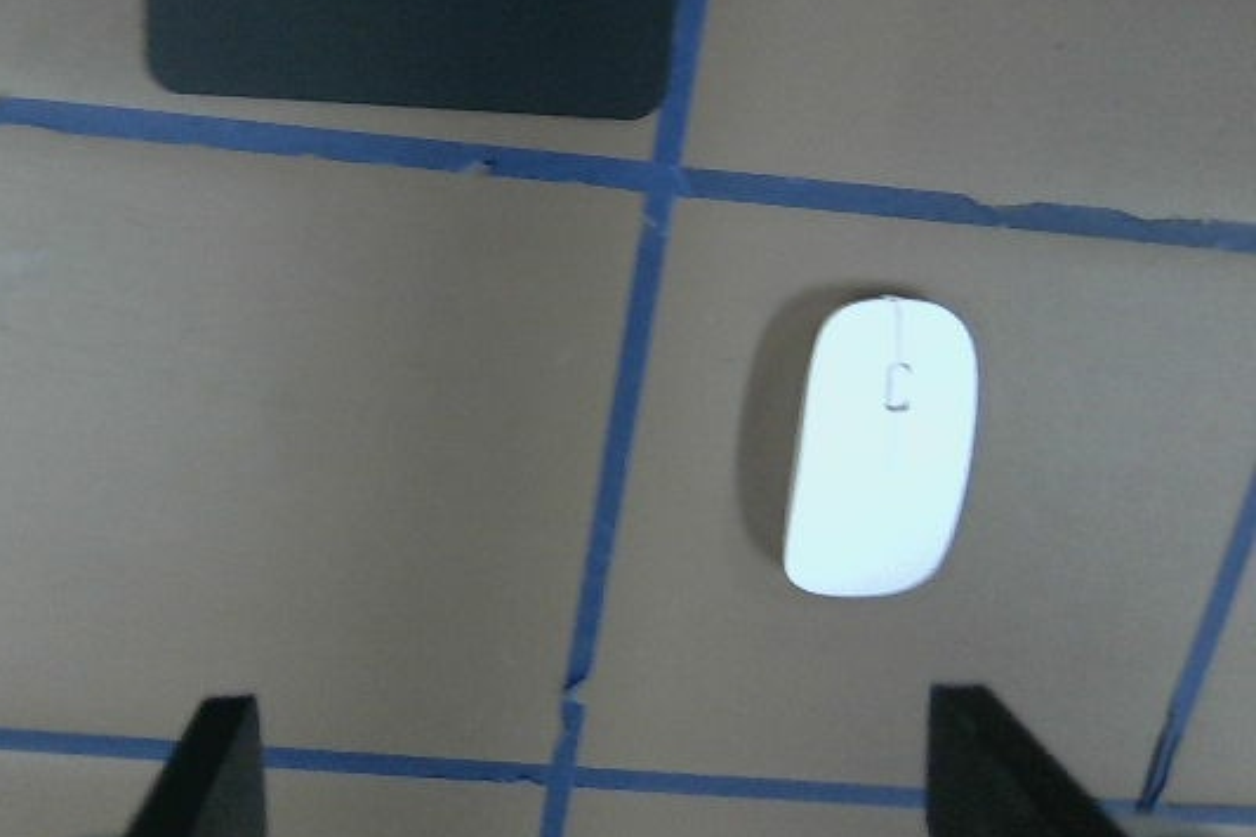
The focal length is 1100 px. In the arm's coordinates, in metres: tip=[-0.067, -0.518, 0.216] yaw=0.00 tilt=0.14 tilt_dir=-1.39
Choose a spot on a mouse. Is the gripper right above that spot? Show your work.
Mouse: at (882, 468)
Spot straight below the gripper: (525, 331)
Offset right in the picture: about 0.119 m
Offset up in the picture: about -0.045 m
Picture right, in the arm's axes = (cos(yaw), sin(yaw)) = (cos(0.00), sin(0.00)) = (1.000, 0.000)
Picture up, in the arm's axes = (-sin(yaw), cos(yaw)) = (0.000, 1.000)
Move = offset right * picture right + offset up * picture up = 0.119 * (1.000, 0.000) + (-0.045) * (0.000, 1.000) = (0.119, -0.045) m
Goal = tip + move = (-0.067, -0.518) + (0.119, -0.045) = (0.052, -0.563) m
Distance to move = sqrt(0.119^2 + (-0.045)^2) = 0.127 m
Lined up (within 0.02 m)? 0.127 >= 0.02, so no
